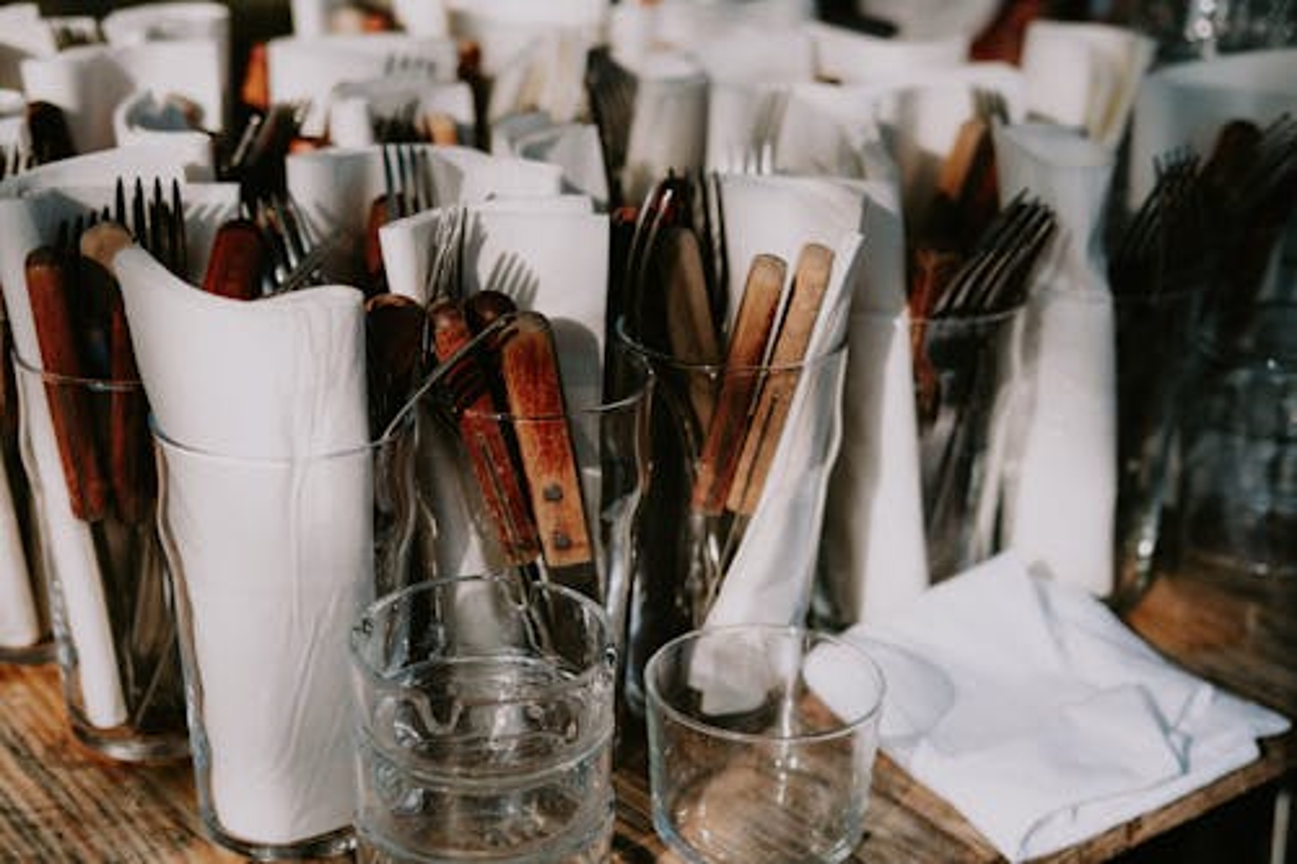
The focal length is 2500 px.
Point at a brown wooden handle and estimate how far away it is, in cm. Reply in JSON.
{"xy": [120, 372], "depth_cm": 85.0}
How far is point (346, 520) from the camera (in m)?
0.822
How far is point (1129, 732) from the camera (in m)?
0.938
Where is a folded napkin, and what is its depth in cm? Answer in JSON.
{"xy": [263, 533], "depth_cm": 81.2}
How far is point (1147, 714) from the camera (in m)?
0.946
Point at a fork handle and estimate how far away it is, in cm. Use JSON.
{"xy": [66, 395], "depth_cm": 85.4}
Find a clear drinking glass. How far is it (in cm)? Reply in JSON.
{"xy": [278, 626], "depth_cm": 82.8}
